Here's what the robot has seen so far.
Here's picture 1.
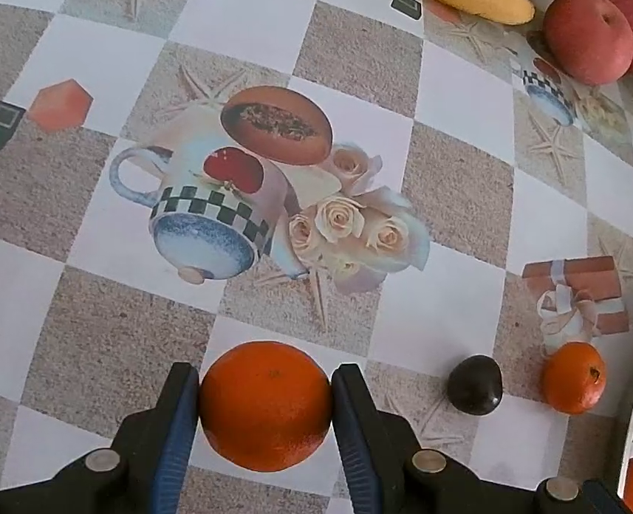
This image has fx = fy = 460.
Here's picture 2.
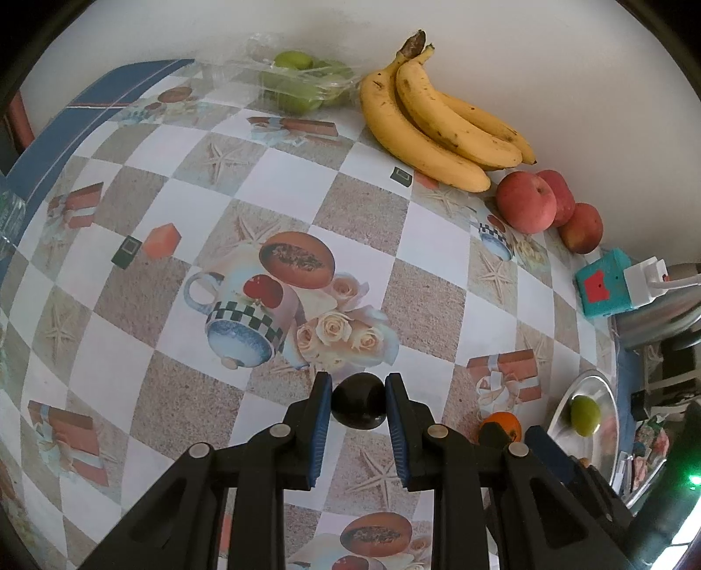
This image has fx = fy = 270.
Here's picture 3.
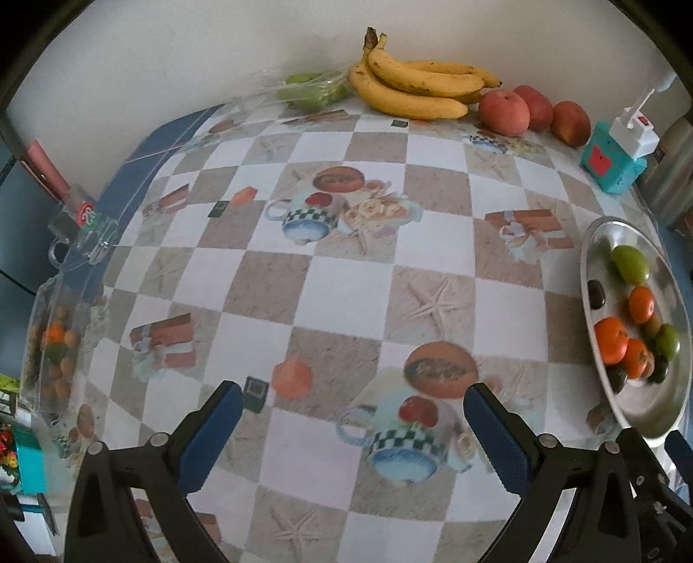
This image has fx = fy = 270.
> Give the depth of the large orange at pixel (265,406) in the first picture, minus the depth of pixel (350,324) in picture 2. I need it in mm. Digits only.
-67
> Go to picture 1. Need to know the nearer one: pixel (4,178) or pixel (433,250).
pixel (4,178)
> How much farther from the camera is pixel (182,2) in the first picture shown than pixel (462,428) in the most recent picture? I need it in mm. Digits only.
55
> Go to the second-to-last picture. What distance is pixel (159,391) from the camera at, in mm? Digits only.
127
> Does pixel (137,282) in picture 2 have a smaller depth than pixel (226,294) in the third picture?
yes
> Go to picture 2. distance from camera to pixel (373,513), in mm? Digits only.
140
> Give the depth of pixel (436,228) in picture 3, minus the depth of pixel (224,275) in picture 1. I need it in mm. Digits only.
30
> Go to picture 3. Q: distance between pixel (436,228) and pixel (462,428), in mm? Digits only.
159
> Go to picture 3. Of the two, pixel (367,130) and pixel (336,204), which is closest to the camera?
pixel (336,204)
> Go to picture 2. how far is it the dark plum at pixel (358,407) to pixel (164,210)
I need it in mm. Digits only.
193
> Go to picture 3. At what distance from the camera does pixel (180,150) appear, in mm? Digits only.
329
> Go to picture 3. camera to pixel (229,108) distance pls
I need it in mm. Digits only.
374
